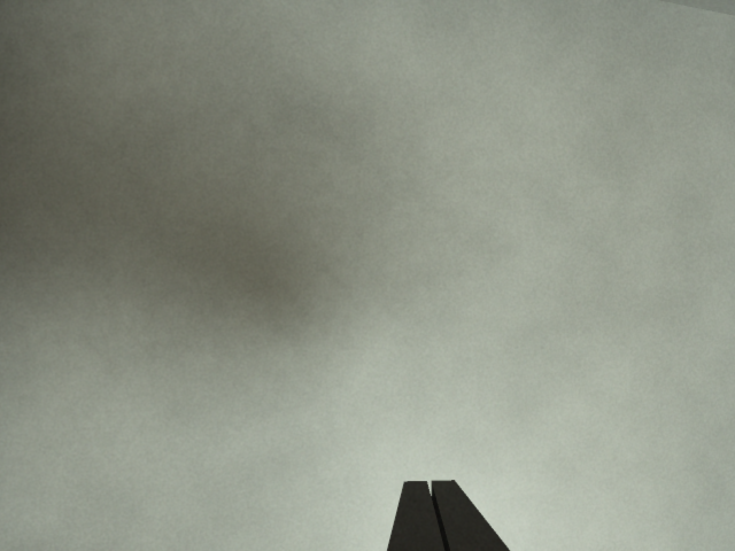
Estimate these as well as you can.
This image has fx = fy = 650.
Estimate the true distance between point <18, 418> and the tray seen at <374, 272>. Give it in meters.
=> 0.093 m
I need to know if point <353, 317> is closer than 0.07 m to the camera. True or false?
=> false
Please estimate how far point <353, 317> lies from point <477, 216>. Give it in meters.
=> 0.043 m
